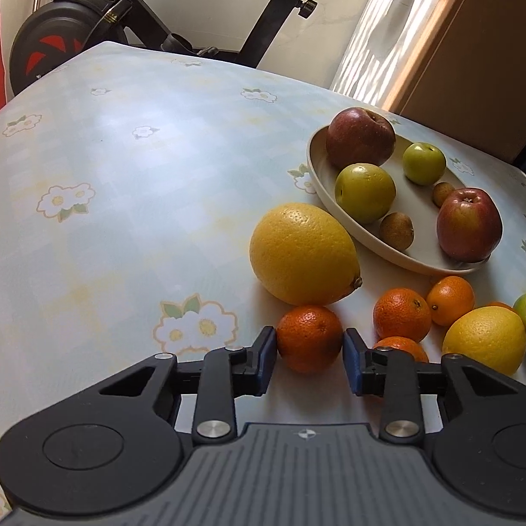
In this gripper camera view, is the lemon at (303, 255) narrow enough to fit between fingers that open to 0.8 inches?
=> No.
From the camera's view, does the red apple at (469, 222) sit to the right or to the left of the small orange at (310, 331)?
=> right
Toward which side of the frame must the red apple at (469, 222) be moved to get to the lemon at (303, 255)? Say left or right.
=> left
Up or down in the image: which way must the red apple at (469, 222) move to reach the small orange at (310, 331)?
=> down
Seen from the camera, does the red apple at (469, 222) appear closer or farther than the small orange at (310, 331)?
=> farther
